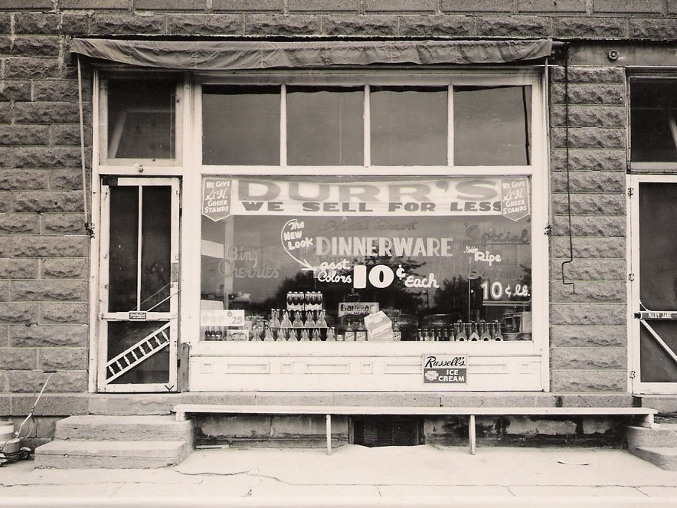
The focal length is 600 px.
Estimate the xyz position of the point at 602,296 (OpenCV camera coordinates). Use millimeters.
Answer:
(3215, 522, 7290)

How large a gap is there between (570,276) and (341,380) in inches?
121

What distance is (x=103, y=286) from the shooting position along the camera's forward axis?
23.9 ft

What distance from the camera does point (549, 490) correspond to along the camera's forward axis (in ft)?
19.2

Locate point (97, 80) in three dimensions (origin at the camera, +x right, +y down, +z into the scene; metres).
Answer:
(-2.93, -2.12, 7.30)

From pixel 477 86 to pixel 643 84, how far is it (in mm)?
2107

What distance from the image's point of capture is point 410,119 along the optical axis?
7557 mm

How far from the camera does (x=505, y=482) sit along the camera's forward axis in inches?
238

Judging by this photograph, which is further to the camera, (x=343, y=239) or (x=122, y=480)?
(x=343, y=239)

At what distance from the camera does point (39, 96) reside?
7199 mm

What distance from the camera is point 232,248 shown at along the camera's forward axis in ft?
24.8

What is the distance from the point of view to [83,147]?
23.2ft

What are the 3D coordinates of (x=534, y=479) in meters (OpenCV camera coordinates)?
(2.01, 2.31, 6.13)

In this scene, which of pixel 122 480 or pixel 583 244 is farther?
pixel 583 244

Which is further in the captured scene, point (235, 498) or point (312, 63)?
point (312, 63)

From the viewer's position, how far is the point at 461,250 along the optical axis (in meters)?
7.62

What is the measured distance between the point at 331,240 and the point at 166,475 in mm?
3309

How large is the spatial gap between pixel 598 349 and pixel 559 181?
2.09 m

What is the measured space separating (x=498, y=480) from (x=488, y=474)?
0.19m

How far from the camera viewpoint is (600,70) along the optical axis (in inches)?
290

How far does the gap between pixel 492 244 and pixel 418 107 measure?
196 centimetres
